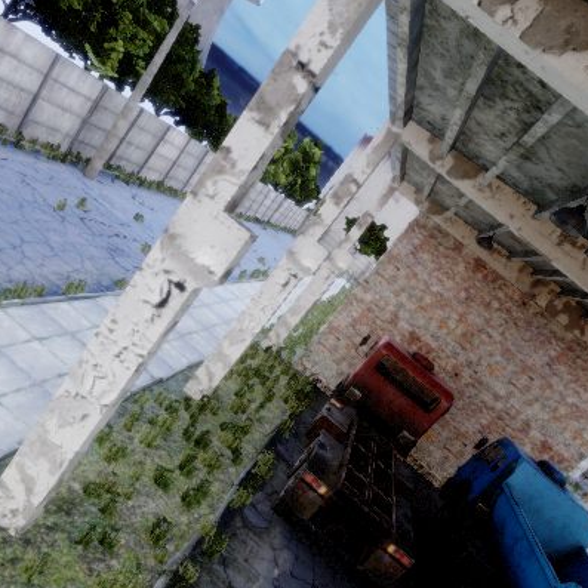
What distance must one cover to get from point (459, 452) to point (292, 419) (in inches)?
319

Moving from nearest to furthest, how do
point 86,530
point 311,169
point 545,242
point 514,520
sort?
point 86,530, point 545,242, point 514,520, point 311,169

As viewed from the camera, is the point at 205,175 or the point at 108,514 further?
the point at 108,514

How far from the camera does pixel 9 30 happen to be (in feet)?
56.7

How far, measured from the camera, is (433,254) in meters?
17.7

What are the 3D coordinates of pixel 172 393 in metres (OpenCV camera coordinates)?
(-2.91, 2.44, 11.18)

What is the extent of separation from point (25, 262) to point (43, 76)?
11.0 metres

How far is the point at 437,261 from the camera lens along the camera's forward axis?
58.1ft

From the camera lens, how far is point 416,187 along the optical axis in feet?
55.6

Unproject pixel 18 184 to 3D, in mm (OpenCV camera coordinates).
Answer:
(-9006, -3454, 16160)

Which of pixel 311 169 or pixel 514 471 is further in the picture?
pixel 311 169

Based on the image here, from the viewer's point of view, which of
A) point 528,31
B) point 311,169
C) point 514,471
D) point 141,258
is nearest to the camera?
point 528,31

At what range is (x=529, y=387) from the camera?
17226 mm

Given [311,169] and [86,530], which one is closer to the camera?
[86,530]

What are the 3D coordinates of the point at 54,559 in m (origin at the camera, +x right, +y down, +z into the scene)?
(-3.10, 3.44, 5.76)

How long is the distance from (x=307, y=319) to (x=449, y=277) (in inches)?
419

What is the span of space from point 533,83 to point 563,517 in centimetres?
1158

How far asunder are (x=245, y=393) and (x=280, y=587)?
5870 millimetres

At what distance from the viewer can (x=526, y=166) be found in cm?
844

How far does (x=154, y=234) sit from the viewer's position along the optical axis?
21884 mm

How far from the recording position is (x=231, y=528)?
27.6 ft

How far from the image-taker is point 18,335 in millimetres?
9307

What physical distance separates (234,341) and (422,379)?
6.31 m
